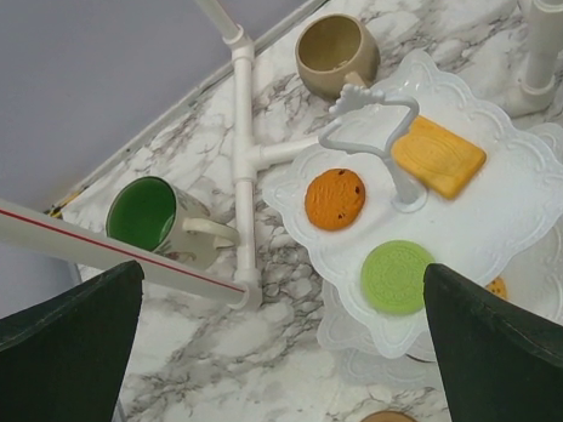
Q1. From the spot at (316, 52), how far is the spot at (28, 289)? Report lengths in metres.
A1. Straight line: 0.518 metres.

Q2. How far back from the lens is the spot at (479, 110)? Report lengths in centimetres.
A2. It's about 28.7 centimetres away.

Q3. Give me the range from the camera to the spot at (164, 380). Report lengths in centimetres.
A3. 61.7 centimetres or so.

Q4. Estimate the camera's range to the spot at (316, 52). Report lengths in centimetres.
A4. Its depth is about 60.0 centimetres.

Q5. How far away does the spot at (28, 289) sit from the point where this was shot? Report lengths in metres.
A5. Approximately 0.689 metres.

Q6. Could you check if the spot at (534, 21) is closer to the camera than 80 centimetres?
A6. yep

